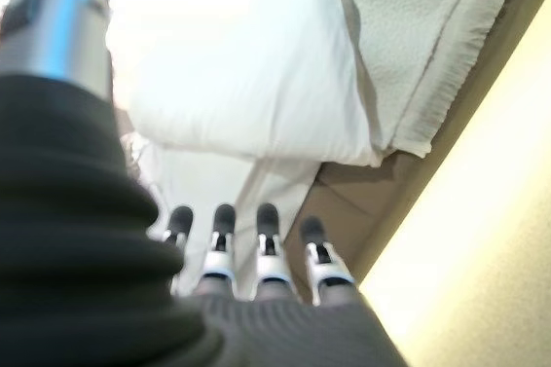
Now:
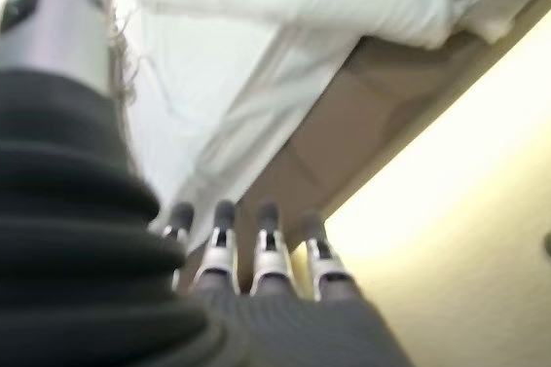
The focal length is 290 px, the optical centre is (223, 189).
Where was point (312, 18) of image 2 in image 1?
[277, 156]
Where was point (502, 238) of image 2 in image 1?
[502, 324]
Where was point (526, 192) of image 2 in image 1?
[508, 276]
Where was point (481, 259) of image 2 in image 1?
[489, 350]
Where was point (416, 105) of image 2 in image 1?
[378, 210]
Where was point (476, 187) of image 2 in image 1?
[462, 275]
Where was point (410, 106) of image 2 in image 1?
[374, 211]
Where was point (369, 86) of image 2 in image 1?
[337, 196]
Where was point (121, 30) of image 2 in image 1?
[136, 160]
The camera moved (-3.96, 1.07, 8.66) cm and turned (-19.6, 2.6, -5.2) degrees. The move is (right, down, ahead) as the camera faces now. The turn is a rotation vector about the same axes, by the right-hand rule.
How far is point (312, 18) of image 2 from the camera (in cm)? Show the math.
Match in image 1: (277, 156)
Lens distortion: small
With the camera's turn undone = (277, 156) rotated by (19.6, -2.6, 5.2) degrees = (276, 53)
Shift in x = 276 - 312 = -36 px
Pixels from centre = 276 - 223 = 53 px
Depth = (focal length * move right - pixels from centre * move ahead) / shift = (290 * (-3.96) - 53 * 8.66) / (-36) = (-1148.4 - 458.98) / (-36) = -1607.38 / (-36) = 44.6 cm
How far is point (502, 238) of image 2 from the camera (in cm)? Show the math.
Match in image 1: (502, 324)
Lens distortion: small
With the camera's turn undone = (502, 324) rotated by (19.6, -2.6, 5.2) degrees = (445, 234)
Shift in x = 445 - 502 = -57 px
Pixels from centre = 445 - 223 = 222 px
Depth = (focal length * move right - pixels from centre * move ahead) / shift = (290 * (-3.96) - 222 * 8.66) / (-57) = (-1148.4 - 1922.52) / (-57) = -3070.92 / (-57) = 53.9 cm
